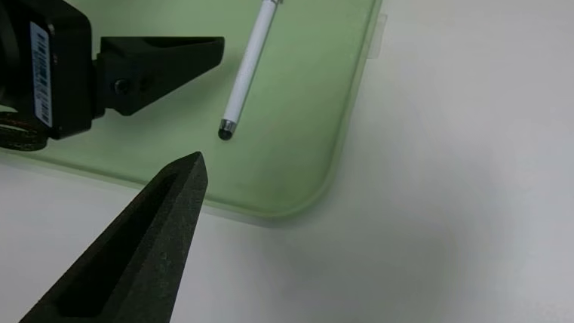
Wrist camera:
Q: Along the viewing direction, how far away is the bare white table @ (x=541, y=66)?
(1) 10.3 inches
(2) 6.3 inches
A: (1) 10.3 inches
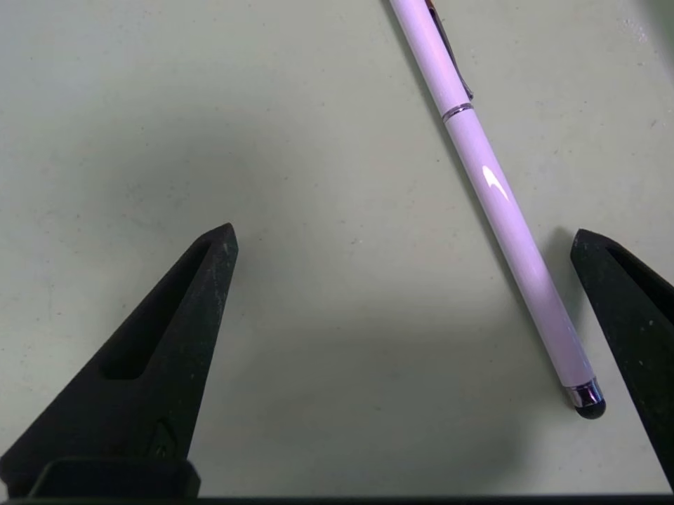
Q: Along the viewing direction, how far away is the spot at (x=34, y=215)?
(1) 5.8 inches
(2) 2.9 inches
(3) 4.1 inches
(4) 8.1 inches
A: (1) 5.8 inches
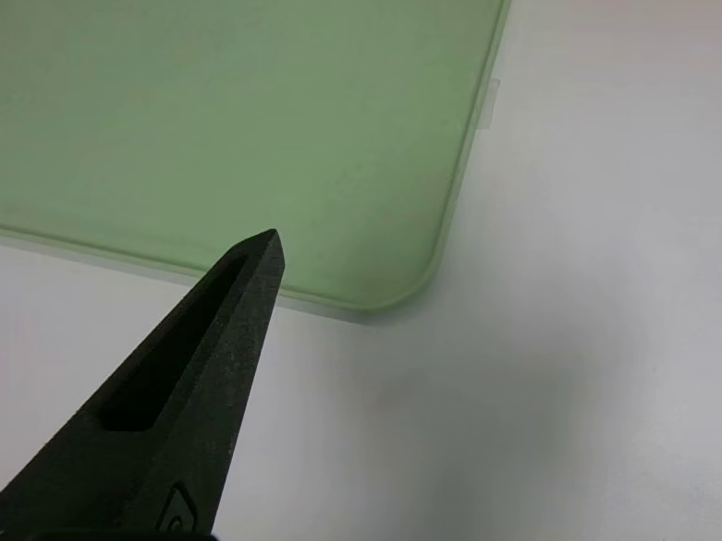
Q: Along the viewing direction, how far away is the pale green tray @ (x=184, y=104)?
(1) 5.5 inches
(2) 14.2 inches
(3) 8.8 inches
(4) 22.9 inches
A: (2) 14.2 inches
